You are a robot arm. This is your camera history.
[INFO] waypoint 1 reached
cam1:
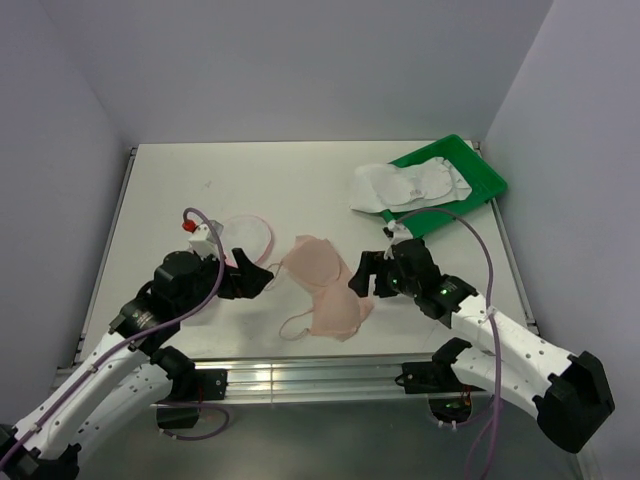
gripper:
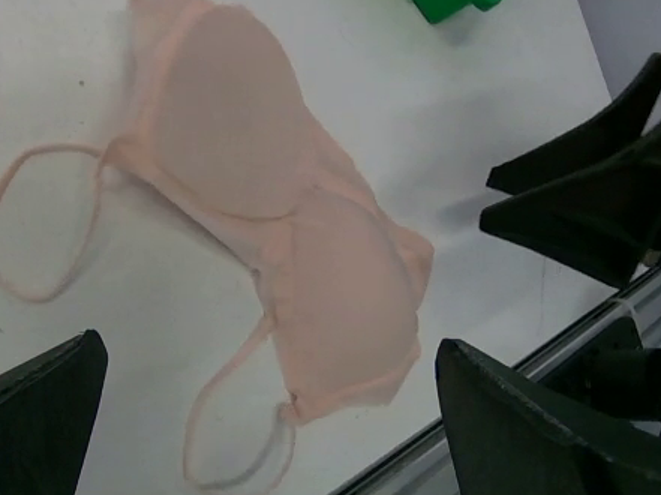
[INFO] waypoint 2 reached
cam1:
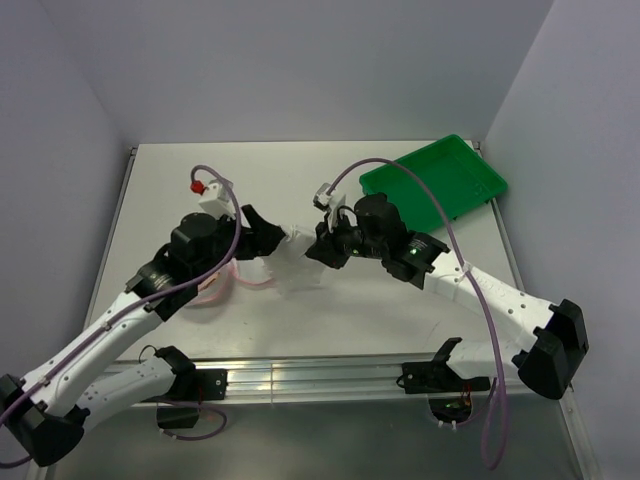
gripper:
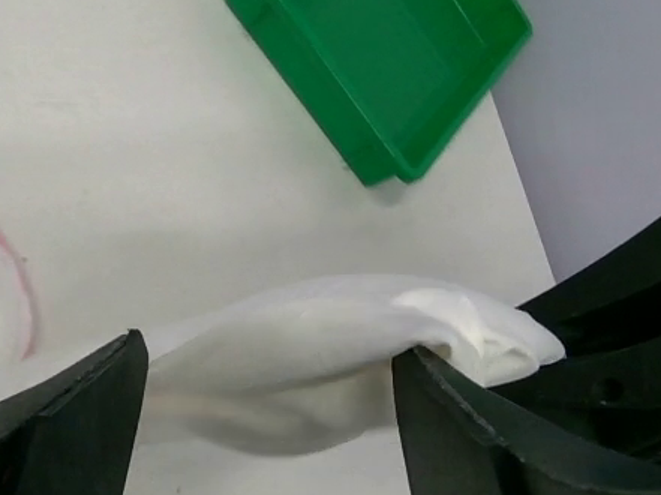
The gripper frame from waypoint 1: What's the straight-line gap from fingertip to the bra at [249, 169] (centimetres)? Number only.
24.6
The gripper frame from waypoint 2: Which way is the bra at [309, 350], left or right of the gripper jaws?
right
